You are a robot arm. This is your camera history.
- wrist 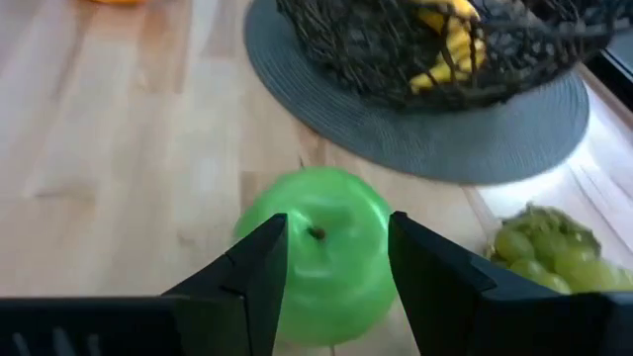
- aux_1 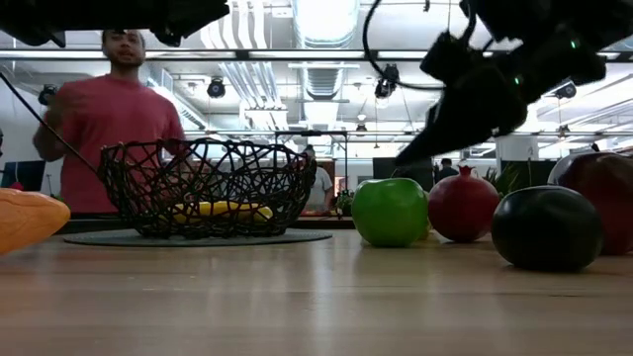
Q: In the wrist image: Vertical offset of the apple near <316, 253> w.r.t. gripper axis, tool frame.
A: down by 2 cm
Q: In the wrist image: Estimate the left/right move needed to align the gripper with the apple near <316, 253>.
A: left by 1 cm
